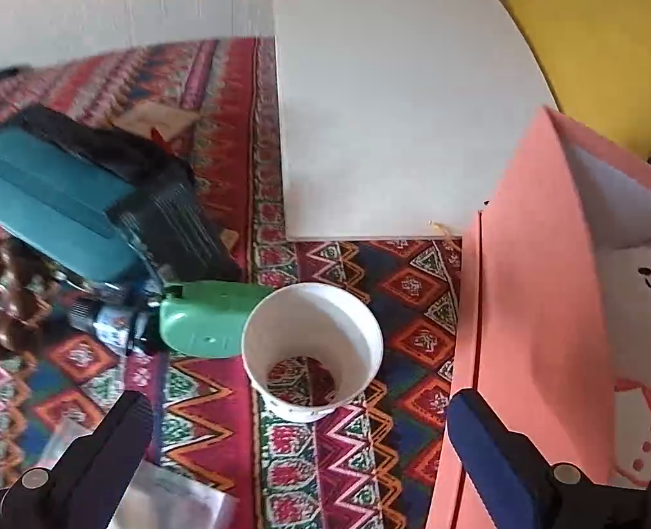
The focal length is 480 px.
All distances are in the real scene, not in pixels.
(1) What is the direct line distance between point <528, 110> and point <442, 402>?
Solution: Approximately 248 mm
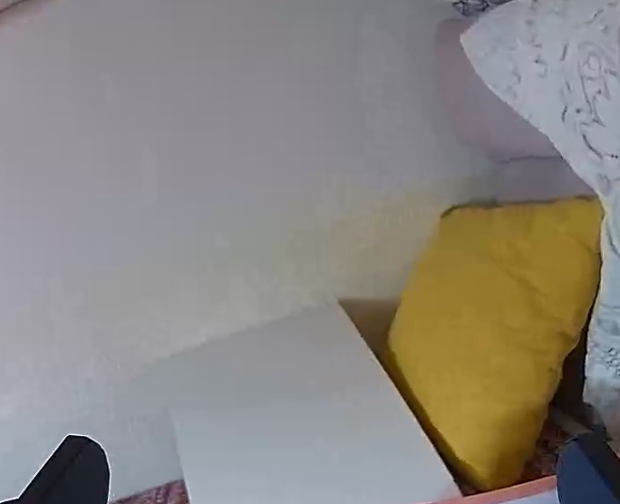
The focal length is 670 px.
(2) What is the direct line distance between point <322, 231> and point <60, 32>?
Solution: Approximately 471 mm
